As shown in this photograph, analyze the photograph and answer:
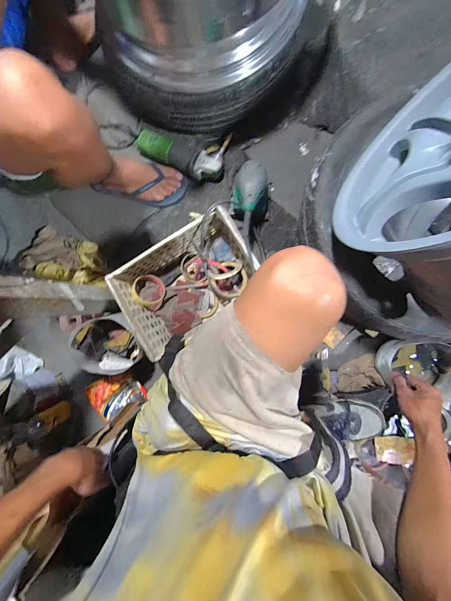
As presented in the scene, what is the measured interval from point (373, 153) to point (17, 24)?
2.534 ft

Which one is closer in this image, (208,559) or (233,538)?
(208,559)

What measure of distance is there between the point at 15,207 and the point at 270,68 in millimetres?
825

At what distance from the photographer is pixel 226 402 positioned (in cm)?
33.8

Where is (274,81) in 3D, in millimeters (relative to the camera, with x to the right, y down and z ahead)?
(118, -536, 630)

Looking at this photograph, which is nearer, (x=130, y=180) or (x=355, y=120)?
(x=355, y=120)

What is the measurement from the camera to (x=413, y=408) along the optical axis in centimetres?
50.7

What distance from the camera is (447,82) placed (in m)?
0.480

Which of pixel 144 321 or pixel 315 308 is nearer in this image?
pixel 315 308

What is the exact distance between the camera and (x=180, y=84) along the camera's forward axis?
575 millimetres

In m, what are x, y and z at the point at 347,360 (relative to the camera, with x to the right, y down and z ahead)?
(0.322, 0.157, 0.721)

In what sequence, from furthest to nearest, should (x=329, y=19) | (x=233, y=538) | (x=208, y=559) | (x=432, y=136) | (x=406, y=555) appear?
(x=329, y=19), (x=432, y=136), (x=406, y=555), (x=233, y=538), (x=208, y=559)

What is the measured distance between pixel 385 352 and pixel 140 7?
35.28 inches

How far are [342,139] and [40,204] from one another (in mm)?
855

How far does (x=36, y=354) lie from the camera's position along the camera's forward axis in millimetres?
798

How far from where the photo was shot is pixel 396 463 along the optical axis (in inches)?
26.55

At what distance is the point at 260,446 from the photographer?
0.372 m

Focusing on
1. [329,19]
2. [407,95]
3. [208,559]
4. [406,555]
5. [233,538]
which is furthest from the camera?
[329,19]

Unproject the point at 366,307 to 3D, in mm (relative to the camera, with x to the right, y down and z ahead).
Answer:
(294, 13, 568)

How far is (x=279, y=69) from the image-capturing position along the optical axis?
609 mm

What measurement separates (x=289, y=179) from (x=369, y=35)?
40.1 cm

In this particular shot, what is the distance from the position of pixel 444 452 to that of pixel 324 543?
0.313 metres

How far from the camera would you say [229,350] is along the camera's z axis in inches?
12.30
